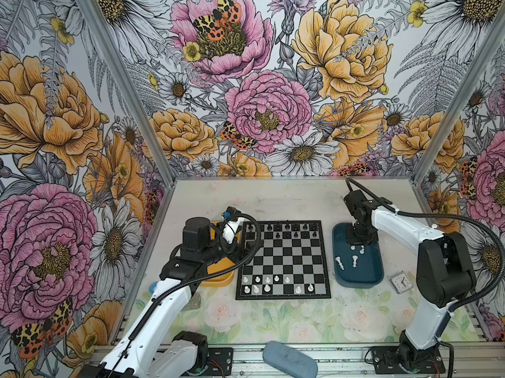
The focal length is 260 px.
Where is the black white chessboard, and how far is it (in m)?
(290, 263), 0.936 m
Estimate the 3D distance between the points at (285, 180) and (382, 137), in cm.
47.3
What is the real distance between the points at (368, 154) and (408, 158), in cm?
19.0
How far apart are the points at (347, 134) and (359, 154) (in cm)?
13.2
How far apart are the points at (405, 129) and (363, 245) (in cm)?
55.1
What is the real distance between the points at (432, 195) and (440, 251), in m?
0.78
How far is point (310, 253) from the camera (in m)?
0.97
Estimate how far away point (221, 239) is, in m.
0.68
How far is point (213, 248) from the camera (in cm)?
66.0
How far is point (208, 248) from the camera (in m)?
0.66
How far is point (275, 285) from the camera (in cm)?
88.9
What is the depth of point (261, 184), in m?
1.23
